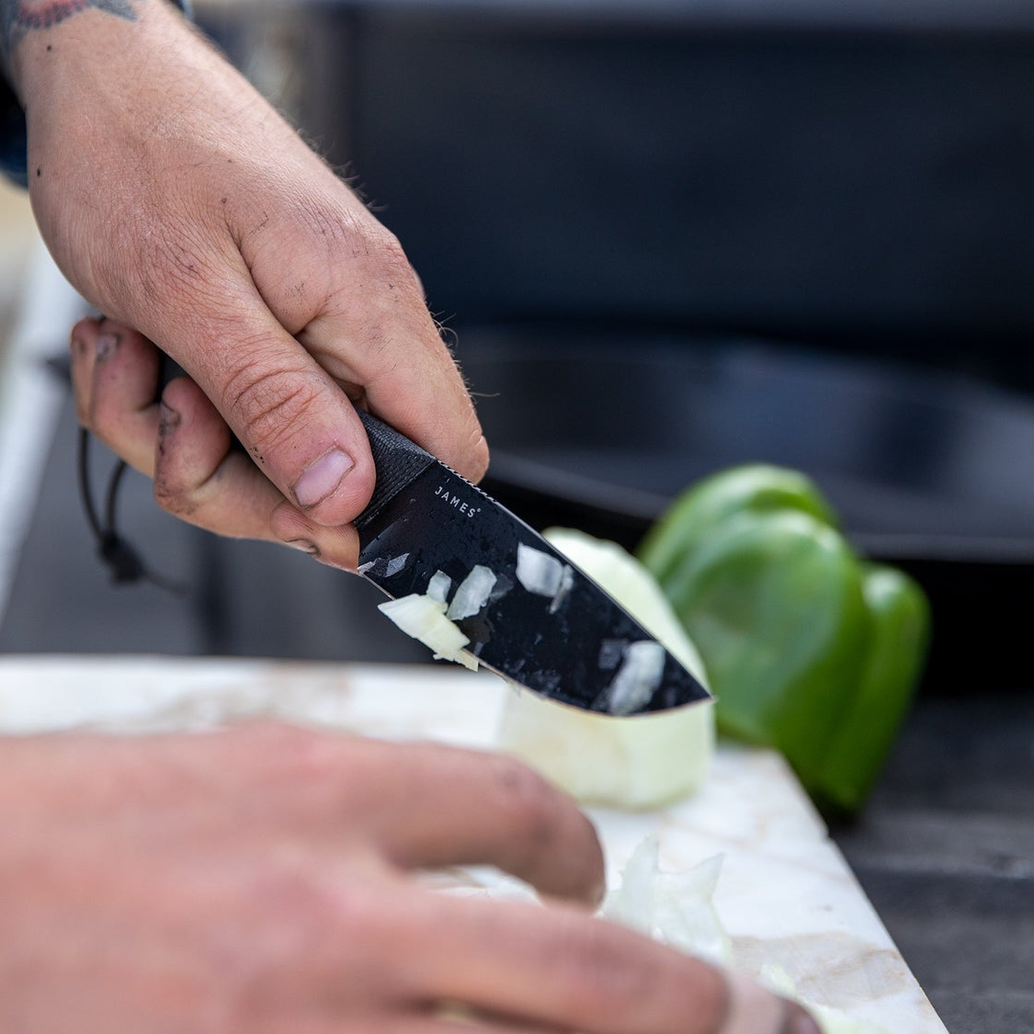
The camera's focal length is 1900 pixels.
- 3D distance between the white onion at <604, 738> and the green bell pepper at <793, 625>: 3 inches.
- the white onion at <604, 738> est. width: 3 inches.
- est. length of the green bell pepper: 4 inches.
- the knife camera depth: 18 inches.
